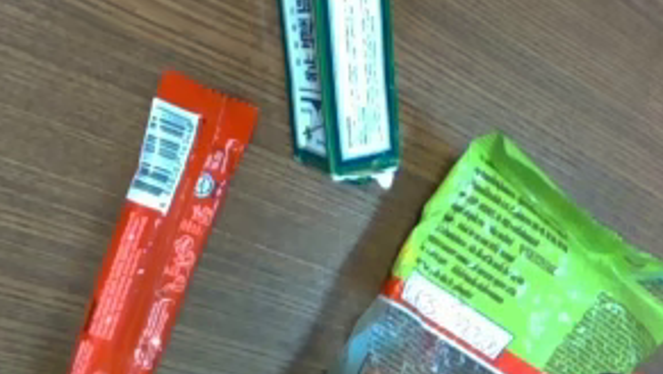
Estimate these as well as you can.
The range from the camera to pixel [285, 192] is 25.9cm.
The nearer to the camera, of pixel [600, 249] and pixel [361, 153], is pixel [361, 153].
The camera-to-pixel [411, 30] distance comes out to 27.2cm.
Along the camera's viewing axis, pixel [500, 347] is 29.0cm out.
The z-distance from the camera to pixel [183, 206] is 23.2cm.
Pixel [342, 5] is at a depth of 21.9cm.
